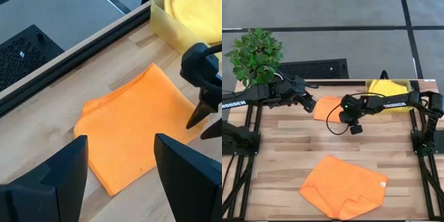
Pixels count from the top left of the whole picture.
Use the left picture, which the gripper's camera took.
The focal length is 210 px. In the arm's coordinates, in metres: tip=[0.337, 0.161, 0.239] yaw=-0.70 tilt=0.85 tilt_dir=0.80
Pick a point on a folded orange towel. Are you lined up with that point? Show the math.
Folded orange towel: at (141, 127)
Spot straight below the gripper: (96, 195)
Offset right in the image ~ 0.078 m
Offset up in the image ~ 0.112 m
Image right, in the arm's axes = (cos(yaw), sin(yaw)) = (cos(-0.70), sin(-0.70)) = (0.765, -0.644)
Image up, in the arm's axes = (-sin(yaw), cos(yaw)) = (0.644, 0.765)
Move = offset right * image right + offset up * image up = 0.078 * (0.765, -0.644) + 0.112 * (0.644, 0.765) = (0.132, 0.035) m
Goal = tip + move = (0.337, 0.161) + (0.132, 0.035) = (0.469, 0.196) m
Length of the move = sqrt(0.132**2 + 0.035**2) = 0.137 m
Lined up (within 0.02 m)? 0.137 >= 0.02, so no
